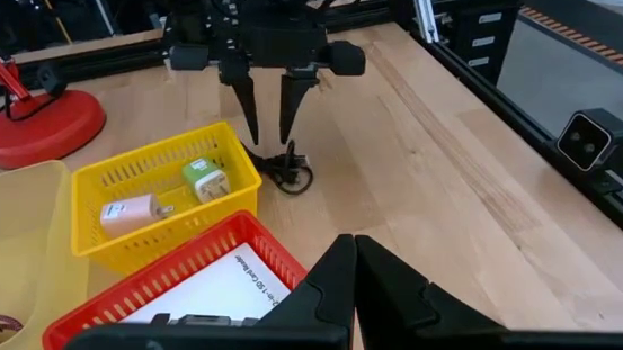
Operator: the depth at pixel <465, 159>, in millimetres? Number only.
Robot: 386
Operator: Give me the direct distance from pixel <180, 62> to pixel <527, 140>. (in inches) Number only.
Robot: 14.6
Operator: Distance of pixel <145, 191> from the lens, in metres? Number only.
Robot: 0.368
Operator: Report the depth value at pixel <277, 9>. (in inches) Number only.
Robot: 12.4
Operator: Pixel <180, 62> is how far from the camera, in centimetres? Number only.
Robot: 32.8
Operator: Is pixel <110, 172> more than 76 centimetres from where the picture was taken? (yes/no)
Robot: no
